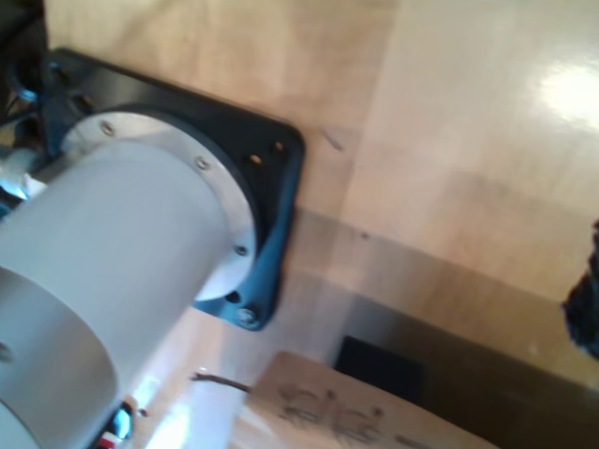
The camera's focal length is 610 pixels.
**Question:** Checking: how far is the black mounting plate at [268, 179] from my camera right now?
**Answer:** 12.2 in

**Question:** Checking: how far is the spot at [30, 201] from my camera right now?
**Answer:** 10.5 in

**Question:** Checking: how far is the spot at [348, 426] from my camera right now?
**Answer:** 10.3 in

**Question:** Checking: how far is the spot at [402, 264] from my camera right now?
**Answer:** 12.6 in

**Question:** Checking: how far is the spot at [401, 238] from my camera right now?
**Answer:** 12.2 in

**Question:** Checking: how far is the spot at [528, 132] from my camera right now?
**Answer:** 10.1 in

